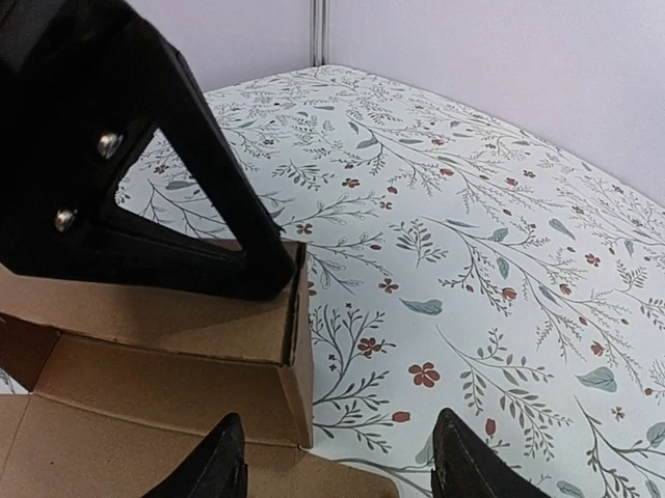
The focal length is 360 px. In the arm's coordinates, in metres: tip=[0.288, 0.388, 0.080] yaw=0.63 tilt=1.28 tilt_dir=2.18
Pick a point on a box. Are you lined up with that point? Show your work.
Box: pixel (132, 370)
Spot straight below the gripper: (326, 477)
Offset right in the image ≈ -0.114 m
Offset up in the image ≈ 0.049 m
Image right, in the arm's axes = (cos(yaw), sin(yaw)) = (cos(0.63), sin(0.63)) = (0.808, 0.589)
Image up, in the arm's axes = (-sin(yaw), cos(yaw)) = (-0.589, 0.808)
Move = offset right · image right + offset up · image up = -0.114 · (0.808, 0.589) + 0.049 · (-0.589, 0.808) = (-0.121, -0.028) m
Target = tip + move = (0.288, 0.388) + (-0.121, -0.028) = (0.167, 0.360) m
Distance to move = √((-0.121)² + (-0.028)²) = 0.124 m
Lined up (within 0.02 m)? 0.124 ≥ 0.02, so no
